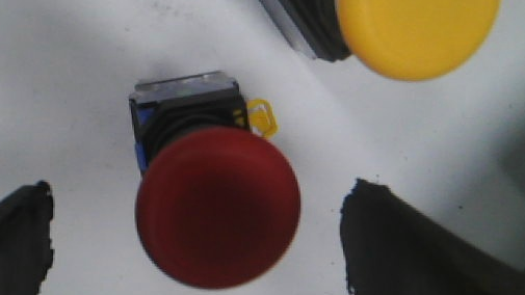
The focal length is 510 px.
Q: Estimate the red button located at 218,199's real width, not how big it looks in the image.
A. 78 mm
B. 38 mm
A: B
